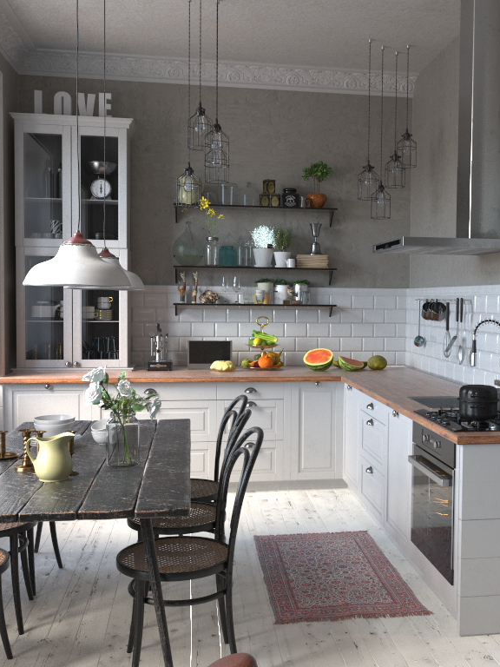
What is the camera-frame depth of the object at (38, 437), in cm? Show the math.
Opposite edges: (43, 430), (35, 473)
Physical size across the line of sight ≈ 16.9 cm
Apparent size = √((43 - 35)² + (473 - 430)²) = 44 px
Focal length ≈ 770 px
Distance = focal length × physical size / apparent size = 770 × 16.9 / 44 = 295.7 cm
